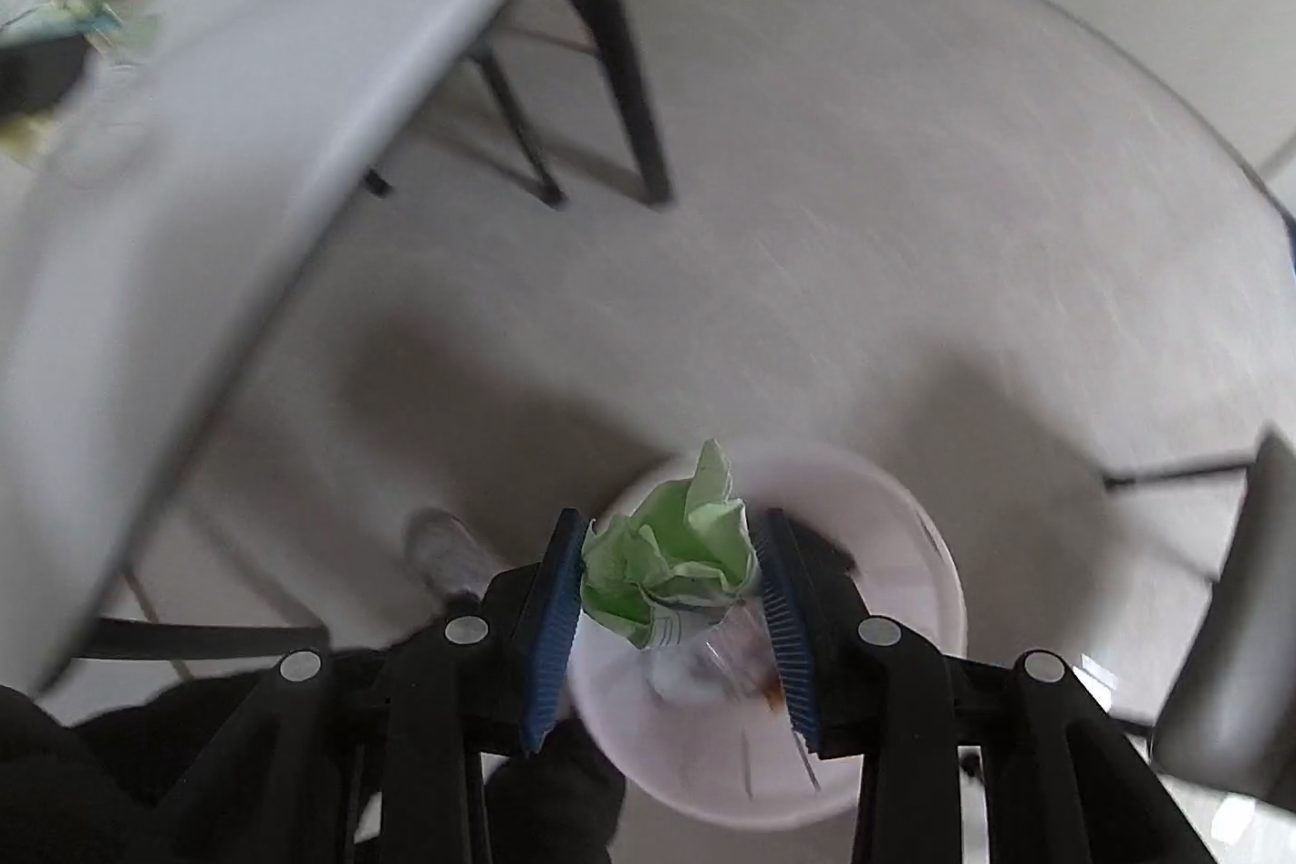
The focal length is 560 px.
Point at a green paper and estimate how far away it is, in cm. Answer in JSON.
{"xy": [667, 568], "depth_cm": 9.7}
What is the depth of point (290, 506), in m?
0.886
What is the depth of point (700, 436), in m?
0.870
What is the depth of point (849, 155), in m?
0.995
